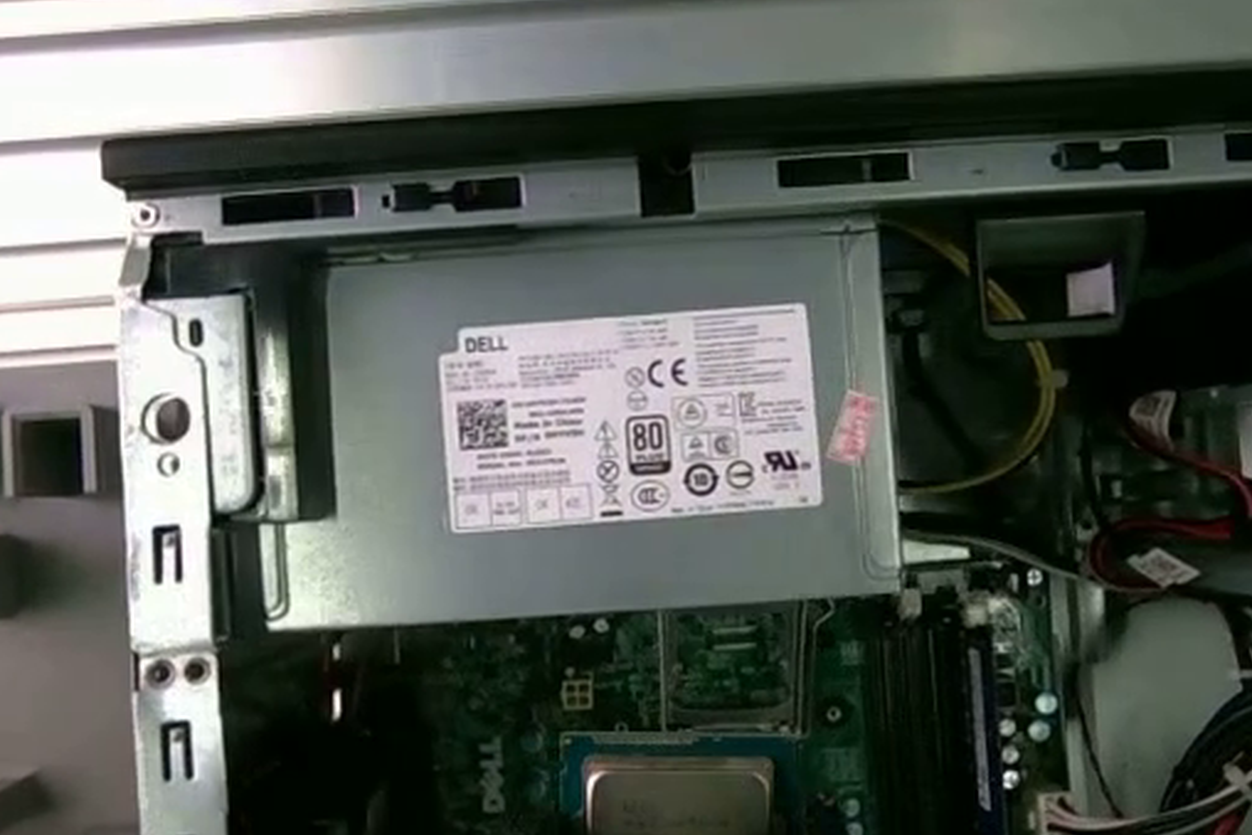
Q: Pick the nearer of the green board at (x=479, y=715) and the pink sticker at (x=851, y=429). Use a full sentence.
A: In the depth comparison of the green board at (x=479, y=715) and the pink sticker at (x=851, y=429), the closer one is the pink sticker.
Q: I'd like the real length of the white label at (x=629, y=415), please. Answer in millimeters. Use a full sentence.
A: In real life, the white label at (x=629, y=415) is about 78 millimeters long.
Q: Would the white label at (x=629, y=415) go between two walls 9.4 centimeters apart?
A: yes
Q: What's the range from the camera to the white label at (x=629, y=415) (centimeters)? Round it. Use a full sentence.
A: From where the picture was taken, the white label at (x=629, y=415) is about 20 centimeters away.
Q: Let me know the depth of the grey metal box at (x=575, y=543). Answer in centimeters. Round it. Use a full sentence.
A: Seen from the camera, the grey metal box at (x=575, y=543) lies at a depth of 20 centimeters.
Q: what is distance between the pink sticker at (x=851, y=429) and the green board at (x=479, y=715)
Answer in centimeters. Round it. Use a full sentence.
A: From the pink sticker at (x=851, y=429) to the green board at (x=479, y=715) it is 20 centimeters.
